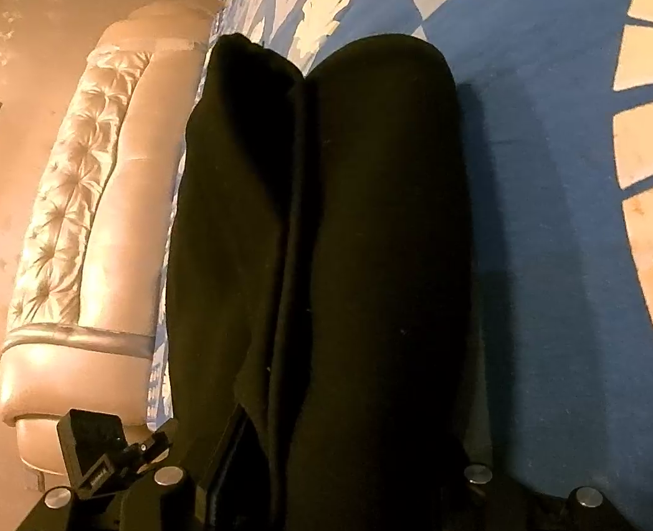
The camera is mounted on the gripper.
viewer distance to the spot at x=471, y=87: 10.3 centimeters.
viewer distance to the spot at x=142, y=227: 116.3 centimeters.
viewer distance to the spot at x=139, y=331: 106.6 centimeters.
viewer distance to the spot at x=52, y=205: 113.1 centimeters.
viewer distance to the spot at x=610, y=386: 5.9 centimeters.
viewer distance to the spot at x=114, y=120: 127.3 centimeters.
